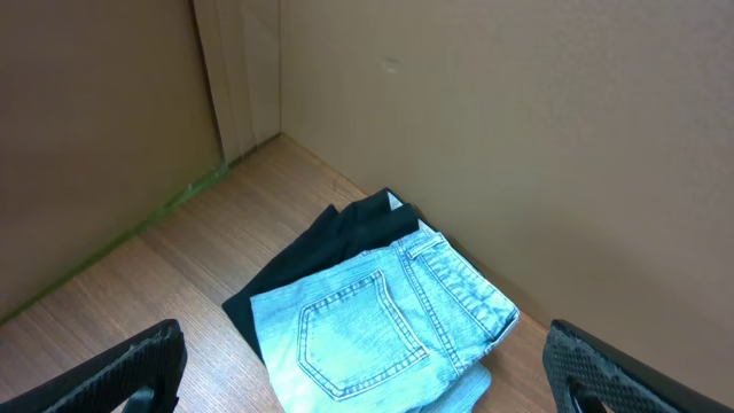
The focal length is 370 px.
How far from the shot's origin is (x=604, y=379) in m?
0.07

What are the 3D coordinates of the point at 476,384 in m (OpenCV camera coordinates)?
(0.117, 0.190, 0.397)

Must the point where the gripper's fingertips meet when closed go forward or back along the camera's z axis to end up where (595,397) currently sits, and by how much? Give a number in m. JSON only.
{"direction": "back", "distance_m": 0.018}

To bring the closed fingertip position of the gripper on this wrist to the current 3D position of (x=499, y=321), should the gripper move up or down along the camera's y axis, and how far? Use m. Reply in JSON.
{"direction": "down", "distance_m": 0.081}

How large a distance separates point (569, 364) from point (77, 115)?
0.48 m

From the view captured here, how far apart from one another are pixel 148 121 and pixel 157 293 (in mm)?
218

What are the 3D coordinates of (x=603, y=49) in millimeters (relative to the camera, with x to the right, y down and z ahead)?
(176, -117, 274)

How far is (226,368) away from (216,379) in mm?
15

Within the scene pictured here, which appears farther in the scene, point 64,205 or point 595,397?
point 64,205

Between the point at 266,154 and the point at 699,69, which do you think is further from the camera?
the point at 266,154

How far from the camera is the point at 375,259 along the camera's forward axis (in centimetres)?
48.5

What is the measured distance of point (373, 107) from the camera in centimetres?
47.2

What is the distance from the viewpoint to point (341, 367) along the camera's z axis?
408 millimetres

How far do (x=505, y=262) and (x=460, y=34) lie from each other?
0.29m

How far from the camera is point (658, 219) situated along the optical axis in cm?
32.2

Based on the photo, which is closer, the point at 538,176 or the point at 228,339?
the point at 538,176

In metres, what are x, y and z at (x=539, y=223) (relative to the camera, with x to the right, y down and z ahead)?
(0.191, 0.017, 0.412)

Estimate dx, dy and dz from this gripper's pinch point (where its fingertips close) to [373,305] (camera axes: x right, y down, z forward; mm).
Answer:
(8, 83, 346)

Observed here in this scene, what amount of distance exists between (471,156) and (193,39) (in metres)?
0.36

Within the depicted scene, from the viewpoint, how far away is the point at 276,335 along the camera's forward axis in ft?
1.43

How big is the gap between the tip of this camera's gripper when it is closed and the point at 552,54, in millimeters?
298

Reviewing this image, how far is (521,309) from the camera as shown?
534mm

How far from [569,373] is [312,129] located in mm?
556

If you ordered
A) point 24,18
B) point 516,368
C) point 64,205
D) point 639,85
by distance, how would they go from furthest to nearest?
point 516,368 → point 64,205 → point 24,18 → point 639,85

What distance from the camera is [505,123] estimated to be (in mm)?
363

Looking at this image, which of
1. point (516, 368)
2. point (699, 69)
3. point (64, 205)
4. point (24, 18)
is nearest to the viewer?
point (699, 69)

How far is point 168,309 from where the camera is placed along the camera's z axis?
468 mm
